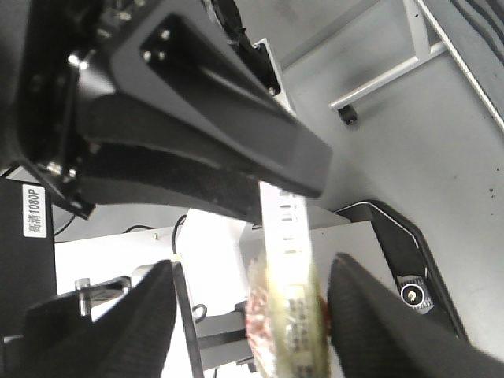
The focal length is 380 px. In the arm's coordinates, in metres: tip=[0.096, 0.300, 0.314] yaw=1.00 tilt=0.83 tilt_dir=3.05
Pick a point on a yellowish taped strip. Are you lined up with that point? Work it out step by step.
Yellowish taped strip: at (287, 298)
Spot straight below the gripper: (257, 285)
Gap right in the image ≈ 0.013 m
Gap up in the image ≈ -0.005 m
Image right, in the arm's axes = (cos(yaw), sin(yaw)) = (cos(1.00), sin(1.00)) = (0.540, 0.841)
Image up, in the arm's axes = (-sin(yaw), cos(yaw)) = (-0.841, 0.540)
Move = gap right × image right + gap up × image up = 0.013 × (0.540, 0.841) + (-0.005) × (-0.841, 0.540) = (0.011, 0.008) m
Target = tip + move = (0.096, 0.300) + (0.011, 0.008) = (0.107, 0.308) m
Length of the move = √(0.011² + 0.008²) = 0.014 m
Lined up (within 0.02 m)? 0.014 < 0.02, so yes
